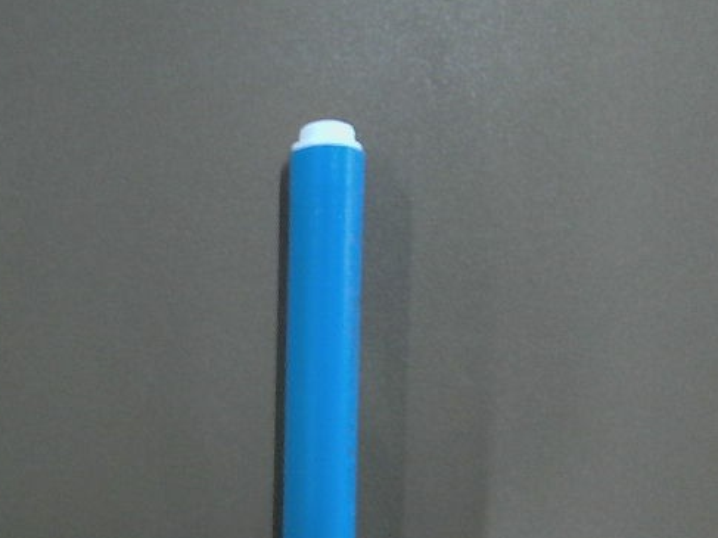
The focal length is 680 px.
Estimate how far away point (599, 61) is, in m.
0.15
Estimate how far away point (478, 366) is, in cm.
15.3
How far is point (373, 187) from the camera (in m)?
0.15
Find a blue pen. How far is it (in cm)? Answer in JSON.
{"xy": [328, 159], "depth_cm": 14.0}
